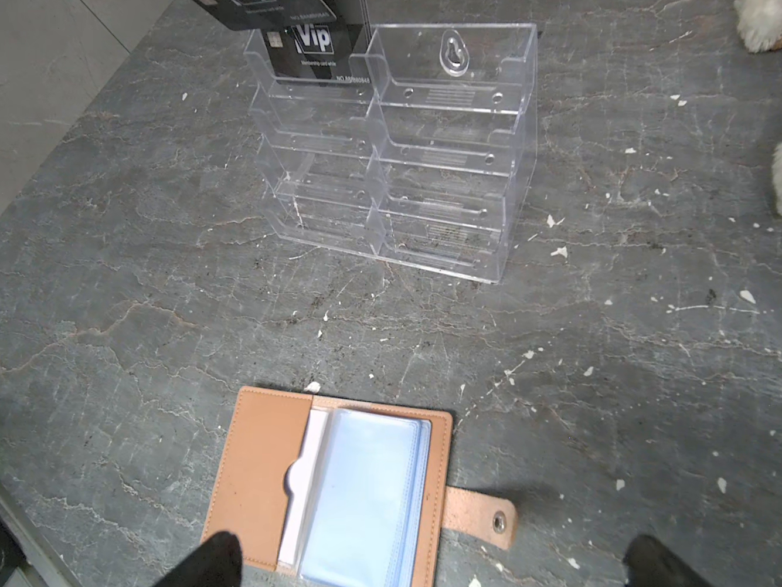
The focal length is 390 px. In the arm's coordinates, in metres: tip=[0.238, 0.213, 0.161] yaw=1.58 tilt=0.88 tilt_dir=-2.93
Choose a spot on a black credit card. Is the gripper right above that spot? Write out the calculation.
Black credit card: at (308, 49)
Where the gripper would land: (488, 522)
Gap right in the picture: about -0.098 m
Gap up in the picture: about 0.277 m
Picture right, in the arm's axes = (cos(yaw), sin(yaw)) = (cos(1.58), sin(1.58)) = (-0.009, 1.000)
Picture up, in the arm's axes = (-sin(yaw), cos(yaw)) = (-1.000, -0.009)
Move = gap right * picture right + gap up * picture up = -0.098 * (-0.009, 1.000) + 0.277 * (-1.000, -0.009) = (-0.276, -0.100) m
New position = tip + move = (0.238, 0.213) + (-0.276, -0.100) = (-0.038, 0.113) m
Length of the move = sqrt((-0.276)^2 + (-0.100)^2) = 0.294 m
Lined up (within 0.02 m)? 0.294 >= 0.02, so no
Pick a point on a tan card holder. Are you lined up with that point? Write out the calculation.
Tan card holder: at (269, 416)
Where the gripper would land: (488, 522)
Gap right in the picture: about -0.152 m
Gap up in the picture: about 0.062 m
Picture right, in the arm's axes = (cos(yaw), sin(yaw)) = (cos(1.58), sin(1.58)) = (-0.009, 1.000)
Picture up, in the arm's axes = (-sin(yaw), cos(yaw)) = (-1.000, -0.009)
Move = gap right * picture right + gap up * picture up = -0.152 * (-0.009, 1.000) + 0.062 * (-1.000, -0.009) = (-0.061, -0.153) m
New position = tip + move = (0.238, 0.213) + (-0.061, -0.153) = (0.177, 0.060) m
Length of the move = sqrt((-0.061)^2 + (-0.153)^2) = 0.165 m
Lined up (within 0.02 m)? 0.165 >= 0.02, so no
